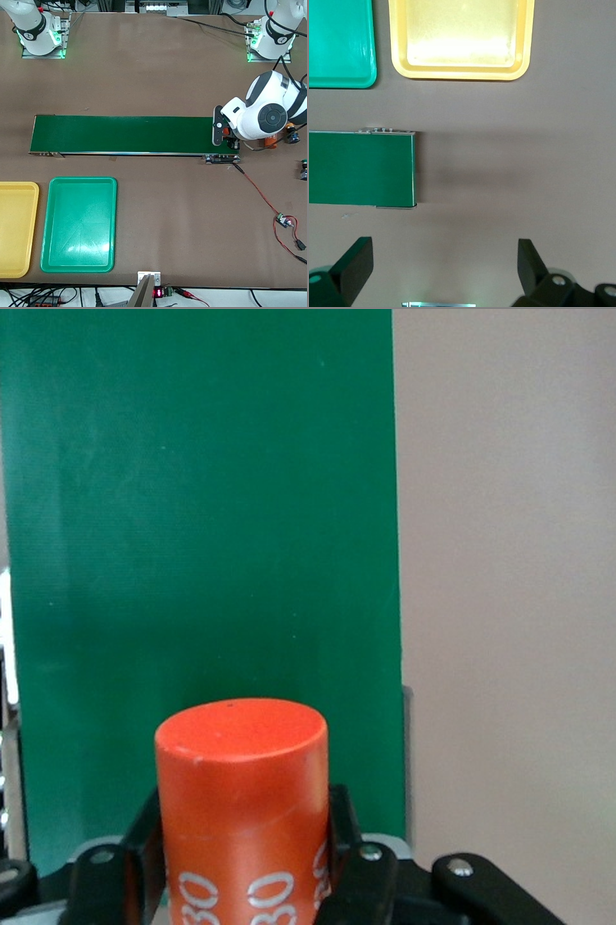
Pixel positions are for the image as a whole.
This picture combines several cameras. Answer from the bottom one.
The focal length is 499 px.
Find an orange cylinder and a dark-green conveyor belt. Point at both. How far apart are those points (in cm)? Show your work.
Orange cylinder: pixel (240, 778), depth ≈ 11.4 cm
Dark-green conveyor belt: pixel (189, 502), depth ≈ 18.5 cm
Gap in the image plane ≈ 8.4 cm
Depth gap = 18.5 - 11.4 = 7.1 cm
Straight-line distance = √(gap in the image plane² + depth gap²) = √(8.4² + 7.1²) = 11.0 cm
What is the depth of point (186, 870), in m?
0.12
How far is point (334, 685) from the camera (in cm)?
20.4
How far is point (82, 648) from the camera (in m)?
0.18
